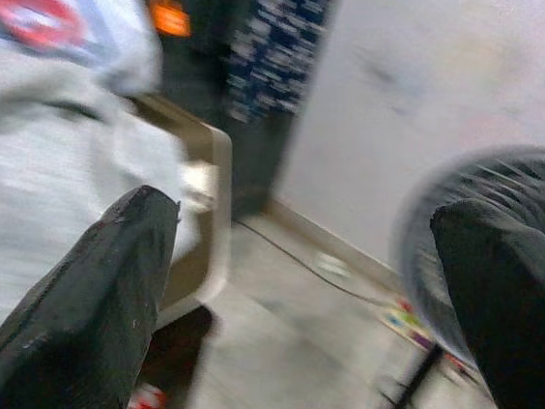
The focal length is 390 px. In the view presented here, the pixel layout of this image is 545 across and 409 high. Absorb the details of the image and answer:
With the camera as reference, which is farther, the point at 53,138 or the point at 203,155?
the point at 203,155

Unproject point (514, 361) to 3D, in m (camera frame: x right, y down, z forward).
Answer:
(0.044, 0.029, 0.071)

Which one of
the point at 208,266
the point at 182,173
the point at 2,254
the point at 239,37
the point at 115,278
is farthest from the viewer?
the point at 239,37

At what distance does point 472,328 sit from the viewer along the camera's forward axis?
0.085 metres

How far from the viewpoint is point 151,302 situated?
84 millimetres

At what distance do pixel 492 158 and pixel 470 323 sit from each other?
15.64 inches

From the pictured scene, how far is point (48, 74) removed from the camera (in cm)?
29.1

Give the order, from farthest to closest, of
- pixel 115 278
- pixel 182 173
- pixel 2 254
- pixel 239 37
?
1. pixel 239 37
2. pixel 182 173
3. pixel 2 254
4. pixel 115 278

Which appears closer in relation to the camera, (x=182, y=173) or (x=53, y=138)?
(x=53, y=138)

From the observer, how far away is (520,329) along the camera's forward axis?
6.9cm

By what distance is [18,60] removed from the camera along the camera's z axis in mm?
289

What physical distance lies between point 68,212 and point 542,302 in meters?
0.274

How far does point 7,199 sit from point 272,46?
90.8 centimetres

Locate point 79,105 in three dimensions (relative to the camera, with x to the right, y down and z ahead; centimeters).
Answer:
(-15.4, -7.9, 30.7)

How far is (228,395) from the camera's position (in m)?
0.925

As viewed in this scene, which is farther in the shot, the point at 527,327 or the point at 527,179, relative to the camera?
the point at 527,179

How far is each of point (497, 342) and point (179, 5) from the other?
930 millimetres

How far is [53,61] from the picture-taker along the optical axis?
0.987 feet

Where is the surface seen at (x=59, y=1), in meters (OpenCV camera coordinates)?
(-0.201, -0.191, 0.359)

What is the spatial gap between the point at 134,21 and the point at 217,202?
9.06 inches

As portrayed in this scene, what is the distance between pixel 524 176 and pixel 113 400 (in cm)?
45.7

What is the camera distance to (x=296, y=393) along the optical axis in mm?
974

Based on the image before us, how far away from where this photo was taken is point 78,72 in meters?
0.315
